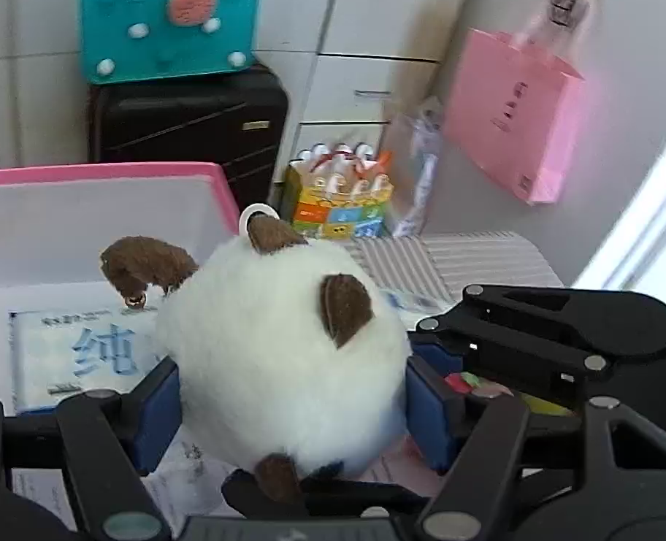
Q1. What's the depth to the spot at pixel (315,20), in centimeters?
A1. roughly 104 cm

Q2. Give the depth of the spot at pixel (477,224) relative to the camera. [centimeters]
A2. roughly 121 cm

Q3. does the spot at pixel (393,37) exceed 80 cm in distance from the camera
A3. yes

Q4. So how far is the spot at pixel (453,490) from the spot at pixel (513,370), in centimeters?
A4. roughly 12 cm

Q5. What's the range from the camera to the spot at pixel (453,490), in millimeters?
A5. roughly 69 mm

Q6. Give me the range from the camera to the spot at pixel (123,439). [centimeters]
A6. roughly 9 cm

